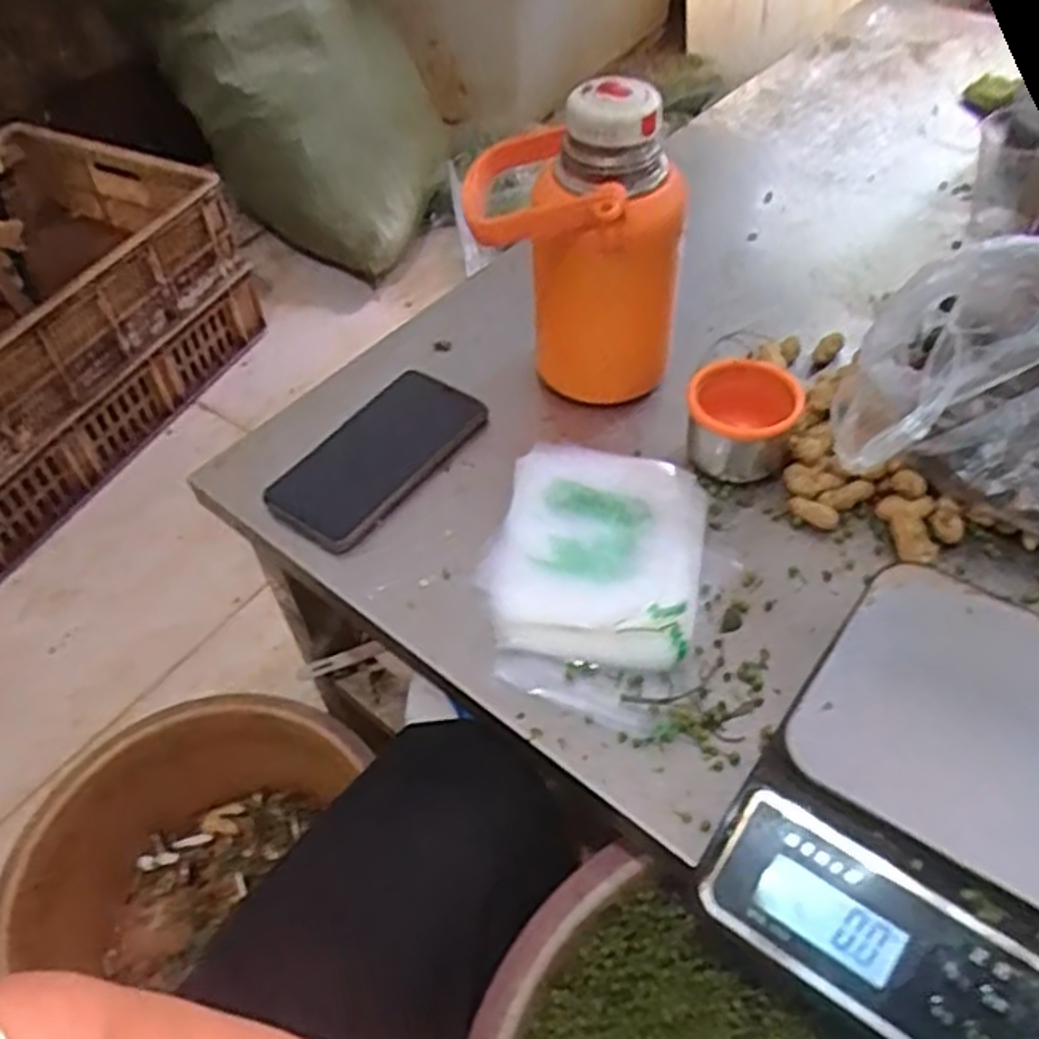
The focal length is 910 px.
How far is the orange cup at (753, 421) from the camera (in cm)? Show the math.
Edge pixels: (744, 357), (744, 484)
Real span across the view: about 8.1 cm
Span in the image = 484 - 357 = 127 px
Depth = focal length * real span / span in the image = 910 * 8.1 / 127 = 58.0 cm
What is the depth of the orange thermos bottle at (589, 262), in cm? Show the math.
Edge pixels: (599, 76), (599, 407)
Real span across the view: about 21.8 cm
Span in the image = 407 - 76 = 331 px
Depth = focal length * real span / span in the image = 910 * 21.8 / 331 = 59.9 cm
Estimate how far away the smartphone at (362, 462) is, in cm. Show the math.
Edge pixels: (294, 530), (457, 389)
Real span across the view: about 14.5 cm
Span in the image = sqrt((457 - 294)^2 + (530 - 389)^2) = 216 px
Depth = focal length * real span / span in the image = 910 * 14.5 / 216 = 61.1 cm
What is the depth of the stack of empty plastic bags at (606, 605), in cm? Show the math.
Edge pixels: (601, 452), (603, 725)
Real span across the view: about 16.1 cm
Span in the image = sqrt((603 - 601)^2 + (725 - 452)^2) = 273 px
Depth = focal length * real span / span in the image = 910 * 16.1 / 273 = 53.7 cm
